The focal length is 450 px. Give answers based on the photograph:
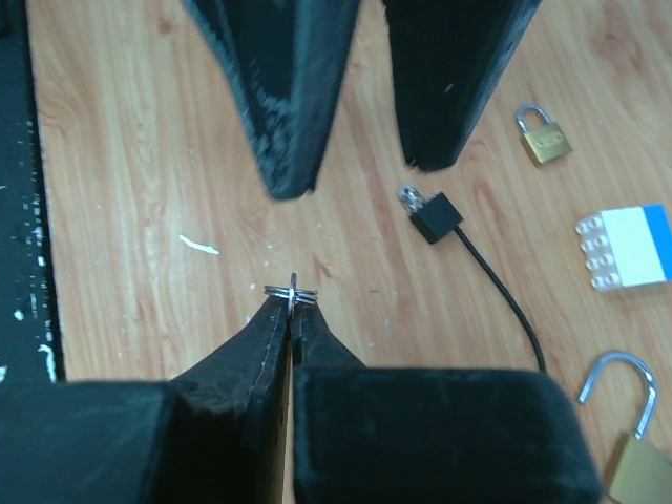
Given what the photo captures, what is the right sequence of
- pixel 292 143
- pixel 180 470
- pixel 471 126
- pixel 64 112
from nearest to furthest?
1. pixel 180 470
2. pixel 292 143
3. pixel 471 126
4. pixel 64 112

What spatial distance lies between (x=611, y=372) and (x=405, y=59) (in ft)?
1.228

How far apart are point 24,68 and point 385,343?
383 mm

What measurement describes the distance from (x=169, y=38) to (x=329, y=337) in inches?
15.40

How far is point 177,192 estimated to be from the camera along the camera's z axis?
36.3cm

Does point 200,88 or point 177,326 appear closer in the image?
point 177,326

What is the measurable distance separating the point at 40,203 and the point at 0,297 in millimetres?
79

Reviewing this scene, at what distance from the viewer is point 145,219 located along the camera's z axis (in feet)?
1.161

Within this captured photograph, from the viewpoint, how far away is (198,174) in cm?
37.0

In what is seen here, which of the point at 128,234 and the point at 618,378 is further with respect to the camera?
the point at 618,378

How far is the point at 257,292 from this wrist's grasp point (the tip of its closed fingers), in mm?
211

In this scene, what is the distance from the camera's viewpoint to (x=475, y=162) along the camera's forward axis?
1.350 ft

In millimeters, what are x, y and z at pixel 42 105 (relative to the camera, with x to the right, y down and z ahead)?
(-247, -123, 363)

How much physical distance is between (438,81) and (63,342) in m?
0.332

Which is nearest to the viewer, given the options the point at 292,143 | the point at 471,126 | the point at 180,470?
the point at 180,470

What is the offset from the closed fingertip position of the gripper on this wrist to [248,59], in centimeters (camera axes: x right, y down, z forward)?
(-0.3, -5.4, -6.3)

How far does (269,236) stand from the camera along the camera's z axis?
366 mm

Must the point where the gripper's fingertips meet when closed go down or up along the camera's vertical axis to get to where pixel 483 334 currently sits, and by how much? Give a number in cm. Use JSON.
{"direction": "down", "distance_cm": 5.0}

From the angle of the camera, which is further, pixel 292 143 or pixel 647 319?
pixel 647 319

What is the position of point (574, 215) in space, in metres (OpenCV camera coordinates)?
(0.213, -0.033, 0.414)

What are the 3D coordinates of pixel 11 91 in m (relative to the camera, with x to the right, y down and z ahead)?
(-0.274, -0.135, 0.361)

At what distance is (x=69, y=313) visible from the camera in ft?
1.077

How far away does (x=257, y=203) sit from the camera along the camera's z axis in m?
0.371

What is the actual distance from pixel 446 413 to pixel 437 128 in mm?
88

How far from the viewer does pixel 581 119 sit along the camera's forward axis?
0.440 meters

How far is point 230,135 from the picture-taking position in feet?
1.254

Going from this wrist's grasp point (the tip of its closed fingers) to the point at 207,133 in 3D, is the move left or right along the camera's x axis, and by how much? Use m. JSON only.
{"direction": "left", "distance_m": 0.096}
